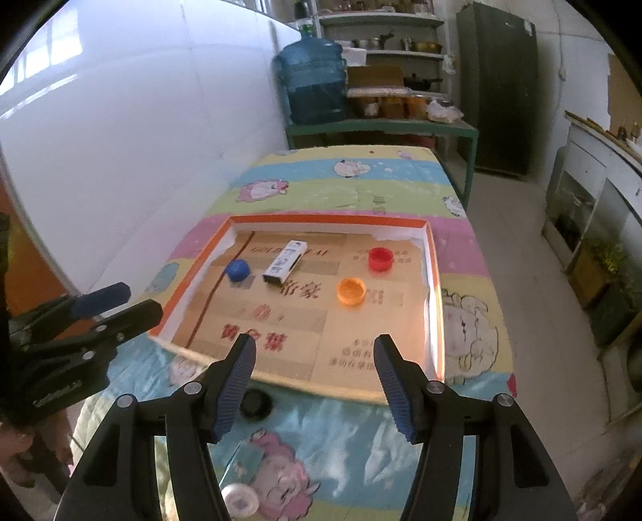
(1) Could you estimate how far the surface at [502, 198] is from the camera, in centimetres?
Solution: 128.5 cm
(2) does the surface at [127, 273] exceed 43 cm in distance from the camera
Solution: nope
(3) For the surface at [216, 291] and the surface at [285, 123], which is farther from the camera?
Solution: the surface at [285, 123]
(4) From this vantage point, how far off is the surface at [240, 192], in centimetres?
Solution: 51.3 cm
(5) need distance the surface at [127, 273] to the surface at [285, 123]
Report lengths in centimetres.
Solution: 88.7 cm
